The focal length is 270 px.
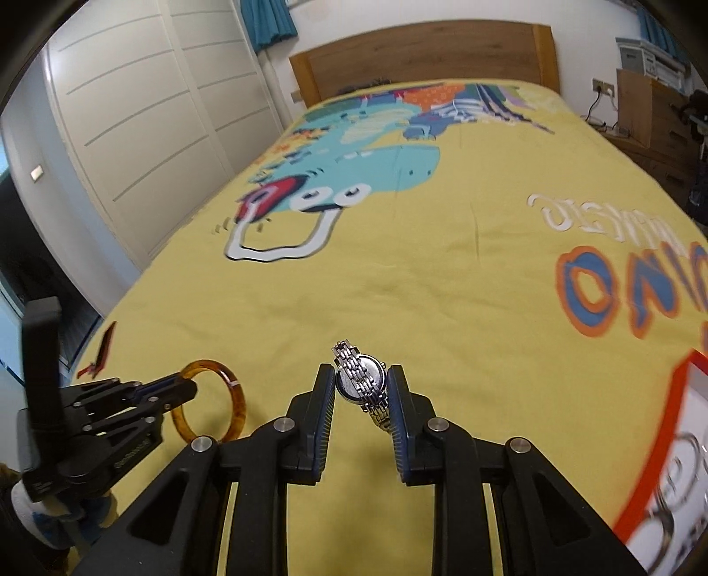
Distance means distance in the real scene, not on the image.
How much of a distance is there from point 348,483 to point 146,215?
1.249m

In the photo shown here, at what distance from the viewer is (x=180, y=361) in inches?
11.73

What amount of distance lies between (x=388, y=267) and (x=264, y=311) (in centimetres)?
15.1

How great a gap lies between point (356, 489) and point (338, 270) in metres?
0.231

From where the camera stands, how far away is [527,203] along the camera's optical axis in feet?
1.028

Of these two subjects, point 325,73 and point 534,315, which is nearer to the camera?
point 534,315

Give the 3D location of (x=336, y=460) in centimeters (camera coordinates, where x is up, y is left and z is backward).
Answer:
(-11.7, 1.8, -17.9)

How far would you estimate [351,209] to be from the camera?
401 mm

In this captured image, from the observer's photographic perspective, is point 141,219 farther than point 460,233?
Yes

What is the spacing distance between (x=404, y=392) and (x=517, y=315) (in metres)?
0.175

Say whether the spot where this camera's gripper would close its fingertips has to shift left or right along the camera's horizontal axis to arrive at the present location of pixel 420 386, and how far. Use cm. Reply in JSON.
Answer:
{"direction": "right", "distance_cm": 4.5}

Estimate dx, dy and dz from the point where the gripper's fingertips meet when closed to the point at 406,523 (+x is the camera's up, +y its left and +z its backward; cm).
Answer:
(-10.9, -2.9, -0.6)

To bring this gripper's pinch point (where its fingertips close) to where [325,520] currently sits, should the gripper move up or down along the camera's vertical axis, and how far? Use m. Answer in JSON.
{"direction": "down", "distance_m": 0.119}

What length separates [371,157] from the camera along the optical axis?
57.5 centimetres

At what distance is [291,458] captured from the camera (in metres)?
0.063

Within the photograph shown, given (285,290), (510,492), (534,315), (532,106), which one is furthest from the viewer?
(532,106)

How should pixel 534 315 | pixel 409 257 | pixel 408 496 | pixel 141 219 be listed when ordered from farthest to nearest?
1. pixel 141 219
2. pixel 409 257
3. pixel 534 315
4. pixel 408 496

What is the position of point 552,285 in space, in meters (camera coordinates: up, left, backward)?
(0.017, -0.188, -0.219)

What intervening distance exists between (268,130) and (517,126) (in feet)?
5.114

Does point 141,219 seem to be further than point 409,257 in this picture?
Yes

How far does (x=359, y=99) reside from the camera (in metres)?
1.044

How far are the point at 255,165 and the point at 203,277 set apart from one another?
704 mm

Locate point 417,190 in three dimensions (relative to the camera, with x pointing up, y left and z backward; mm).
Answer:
(175, -90, -396)

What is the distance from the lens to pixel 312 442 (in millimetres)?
68

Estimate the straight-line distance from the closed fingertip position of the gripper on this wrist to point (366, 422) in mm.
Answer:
84

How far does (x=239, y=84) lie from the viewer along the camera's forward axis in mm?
1146

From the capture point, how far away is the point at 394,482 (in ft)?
0.518
